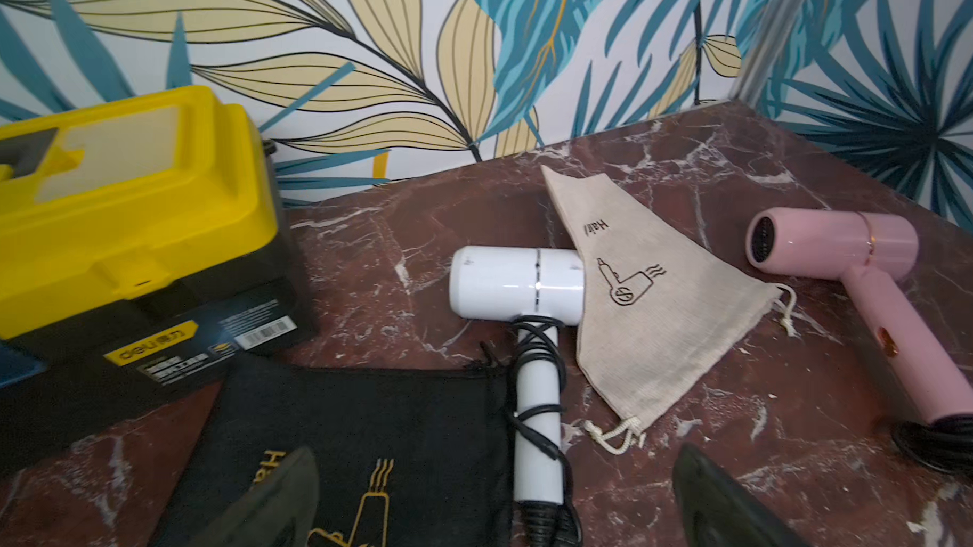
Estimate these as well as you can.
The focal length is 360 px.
<question>How far does the beige bag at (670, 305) sit to either side of the jaws? Give it in metres. Round it. Just the number. Positive means left.</question>
<answer>-0.18</answer>
<question>How far ahead of your fingertips is the beige bag, counting only the way the gripper faces? Give it in metres. Round it. Just the number.</question>
<answer>0.24</answer>
